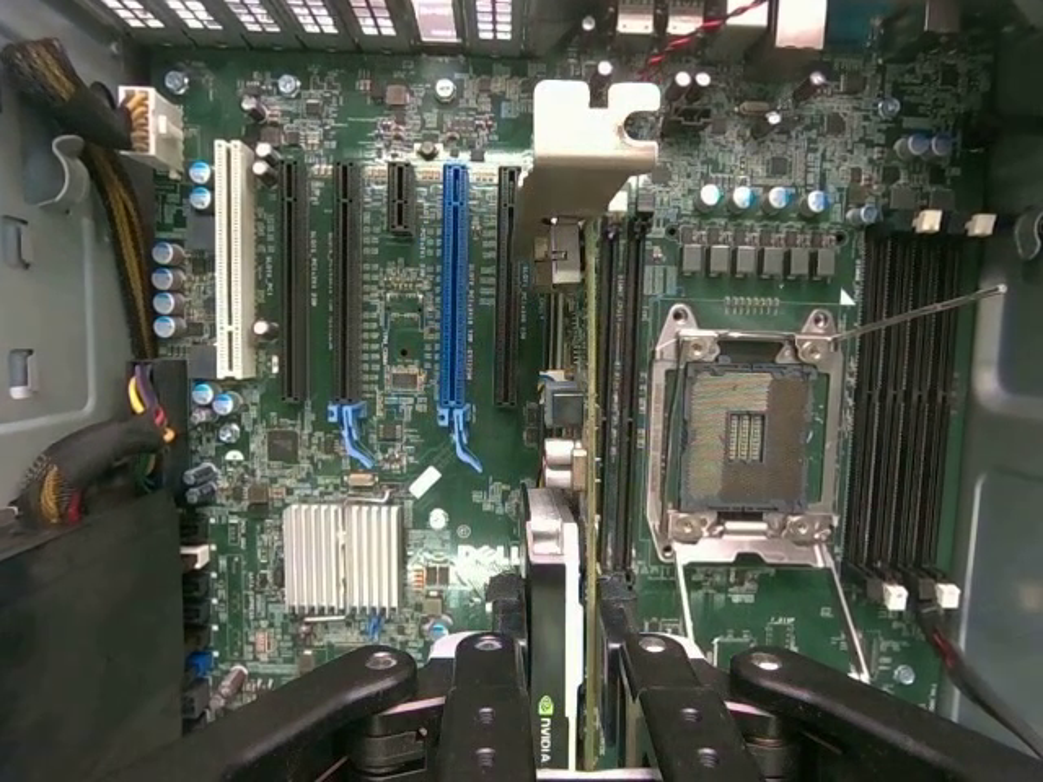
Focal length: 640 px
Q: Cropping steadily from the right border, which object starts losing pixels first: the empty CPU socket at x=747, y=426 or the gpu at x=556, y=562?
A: The empty CPU socket
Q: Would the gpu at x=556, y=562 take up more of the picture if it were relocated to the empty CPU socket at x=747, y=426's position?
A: No
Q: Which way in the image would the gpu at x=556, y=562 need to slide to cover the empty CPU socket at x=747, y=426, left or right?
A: Right
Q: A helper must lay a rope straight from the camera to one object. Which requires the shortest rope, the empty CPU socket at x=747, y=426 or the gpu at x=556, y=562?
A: The gpu
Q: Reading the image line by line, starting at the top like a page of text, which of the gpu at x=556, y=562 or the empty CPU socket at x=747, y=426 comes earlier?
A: The empty CPU socket
